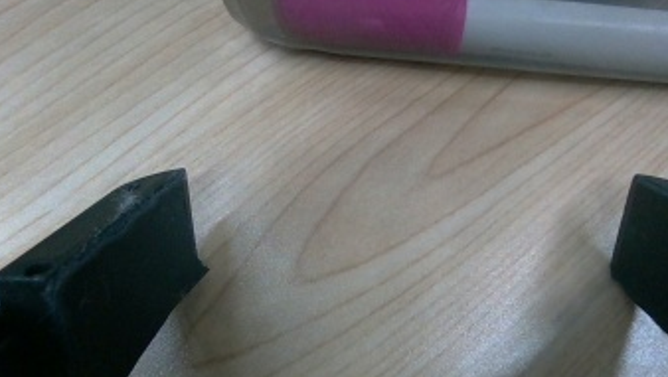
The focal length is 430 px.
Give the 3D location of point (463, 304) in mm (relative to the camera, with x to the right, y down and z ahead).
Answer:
(29, 26, 95)

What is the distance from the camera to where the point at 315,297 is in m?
0.097

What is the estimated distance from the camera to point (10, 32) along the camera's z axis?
0.131 metres

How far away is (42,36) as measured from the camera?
0.130 meters

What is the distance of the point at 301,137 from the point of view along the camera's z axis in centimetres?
11.3

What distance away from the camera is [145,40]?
0.127 meters

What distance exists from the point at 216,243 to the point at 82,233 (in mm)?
40

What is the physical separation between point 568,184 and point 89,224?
4.04 inches

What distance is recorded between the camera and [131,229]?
0.069 metres

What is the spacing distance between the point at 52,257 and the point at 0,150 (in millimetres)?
77

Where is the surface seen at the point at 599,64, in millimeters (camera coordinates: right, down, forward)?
(69, -32, 105)

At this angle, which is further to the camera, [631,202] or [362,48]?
[362,48]

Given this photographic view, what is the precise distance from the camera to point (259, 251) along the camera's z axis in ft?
0.334

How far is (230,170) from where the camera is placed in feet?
0.361

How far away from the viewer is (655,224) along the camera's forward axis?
0.073 metres

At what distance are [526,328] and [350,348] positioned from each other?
0.127 ft

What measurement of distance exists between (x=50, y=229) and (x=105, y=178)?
0.017 metres

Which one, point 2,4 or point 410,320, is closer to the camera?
point 410,320

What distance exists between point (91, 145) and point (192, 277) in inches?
1.90

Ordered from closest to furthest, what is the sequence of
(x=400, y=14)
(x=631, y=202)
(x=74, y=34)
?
(x=631, y=202) → (x=400, y=14) → (x=74, y=34)

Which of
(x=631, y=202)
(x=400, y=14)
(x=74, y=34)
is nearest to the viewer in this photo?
(x=631, y=202)

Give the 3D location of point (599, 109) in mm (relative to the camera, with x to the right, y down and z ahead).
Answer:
(73, -22, 111)
